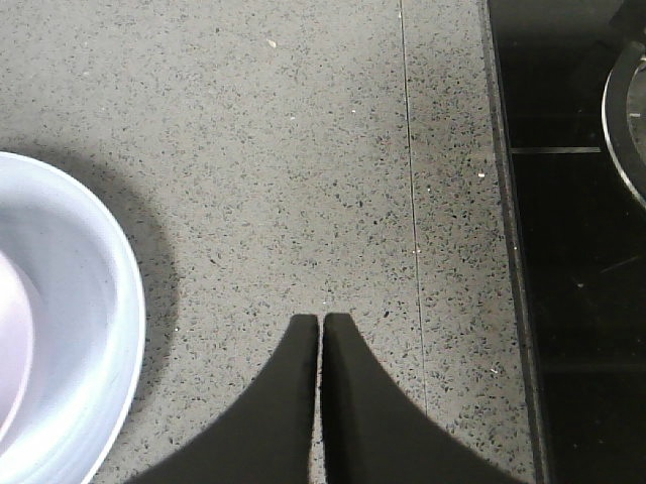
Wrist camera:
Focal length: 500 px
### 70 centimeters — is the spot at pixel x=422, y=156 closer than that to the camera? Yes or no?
yes

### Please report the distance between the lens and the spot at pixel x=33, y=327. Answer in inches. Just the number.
9.2

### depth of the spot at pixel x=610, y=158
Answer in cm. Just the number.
30.7

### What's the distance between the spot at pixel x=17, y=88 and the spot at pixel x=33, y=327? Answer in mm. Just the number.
196

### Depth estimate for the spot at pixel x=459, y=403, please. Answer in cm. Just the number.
27.0

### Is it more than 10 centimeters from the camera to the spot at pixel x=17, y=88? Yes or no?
yes

